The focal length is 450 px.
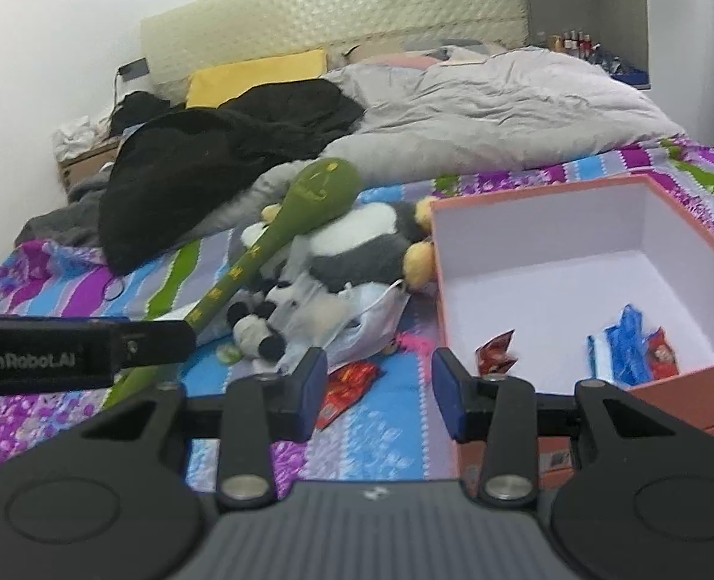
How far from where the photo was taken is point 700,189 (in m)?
0.629

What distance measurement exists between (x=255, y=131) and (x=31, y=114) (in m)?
1.482

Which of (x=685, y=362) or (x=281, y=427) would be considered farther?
(x=685, y=362)

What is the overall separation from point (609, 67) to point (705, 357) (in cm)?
173.6

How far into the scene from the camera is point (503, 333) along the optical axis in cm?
50.6

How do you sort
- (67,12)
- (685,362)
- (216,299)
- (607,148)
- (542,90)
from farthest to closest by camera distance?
1. (67,12)
2. (542,90)
3. (607,148)
4. (216,299)
5. (685,362)

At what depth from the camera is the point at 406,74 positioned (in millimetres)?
1216

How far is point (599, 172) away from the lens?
741 mm

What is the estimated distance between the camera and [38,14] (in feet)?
4.607

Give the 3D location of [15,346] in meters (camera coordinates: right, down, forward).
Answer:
(-0.095, 0.018, 0.098)

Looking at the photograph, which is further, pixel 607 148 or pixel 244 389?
pixel 607 148

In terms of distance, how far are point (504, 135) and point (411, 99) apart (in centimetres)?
43.6

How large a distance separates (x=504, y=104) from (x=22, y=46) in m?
1.988

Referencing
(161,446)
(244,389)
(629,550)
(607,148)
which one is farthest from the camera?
(607,148)

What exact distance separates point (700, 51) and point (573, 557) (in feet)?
7.743

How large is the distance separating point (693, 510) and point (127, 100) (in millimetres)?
2264

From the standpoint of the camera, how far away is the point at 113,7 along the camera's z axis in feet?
5.498

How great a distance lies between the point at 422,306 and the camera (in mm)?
571

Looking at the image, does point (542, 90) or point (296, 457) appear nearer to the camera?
point (296, 457)

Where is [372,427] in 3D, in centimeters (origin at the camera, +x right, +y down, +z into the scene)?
(1.4, 13.8, 43.5)

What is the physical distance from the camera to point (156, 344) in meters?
0.174

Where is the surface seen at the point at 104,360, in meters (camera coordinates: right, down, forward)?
(-0.080, 0.024, 0.126)

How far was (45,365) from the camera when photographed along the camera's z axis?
0.106 meters
